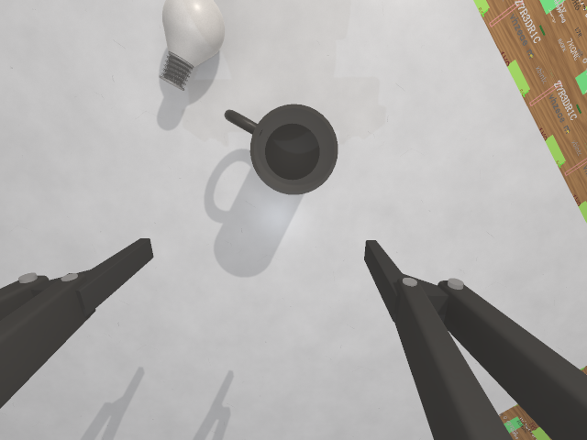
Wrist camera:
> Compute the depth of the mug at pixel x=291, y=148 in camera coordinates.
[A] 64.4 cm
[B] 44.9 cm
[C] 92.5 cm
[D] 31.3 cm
[D]
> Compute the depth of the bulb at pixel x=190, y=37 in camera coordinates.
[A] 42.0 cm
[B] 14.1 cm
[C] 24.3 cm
[C]
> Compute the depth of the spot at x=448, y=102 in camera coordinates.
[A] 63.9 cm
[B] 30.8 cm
[B]
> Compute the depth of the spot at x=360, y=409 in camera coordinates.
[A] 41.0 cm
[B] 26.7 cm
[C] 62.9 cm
[A]
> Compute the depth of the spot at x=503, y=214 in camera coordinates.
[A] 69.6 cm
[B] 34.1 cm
[B]
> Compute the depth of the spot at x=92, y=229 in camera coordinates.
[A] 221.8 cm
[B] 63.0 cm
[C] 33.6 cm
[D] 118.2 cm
[C]
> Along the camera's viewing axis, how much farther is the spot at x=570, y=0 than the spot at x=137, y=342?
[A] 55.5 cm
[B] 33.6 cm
[A]
